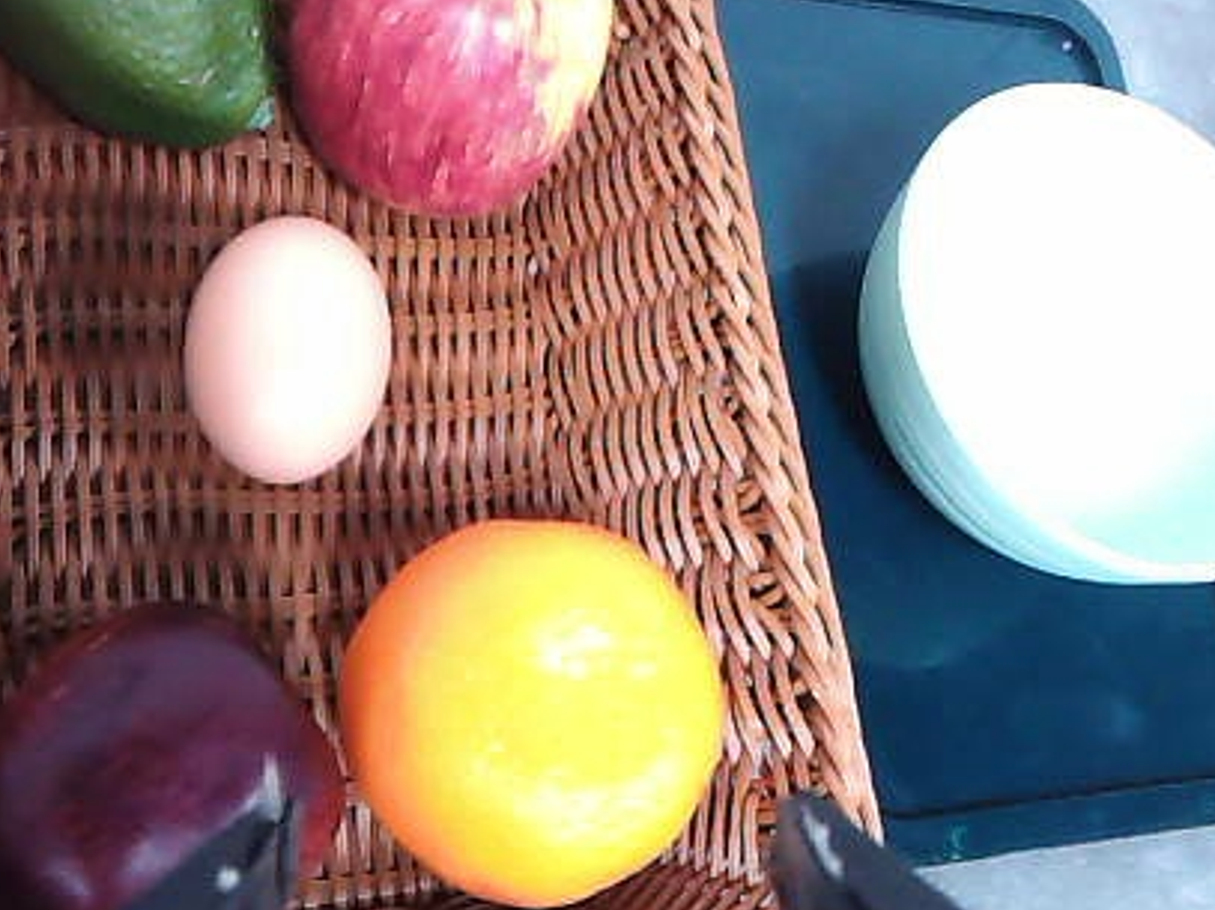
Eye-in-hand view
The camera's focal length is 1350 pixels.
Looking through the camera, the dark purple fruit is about 228 millimetres away.
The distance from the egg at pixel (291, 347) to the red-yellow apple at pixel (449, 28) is 73 millimetres.
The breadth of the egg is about 42 millimetres.
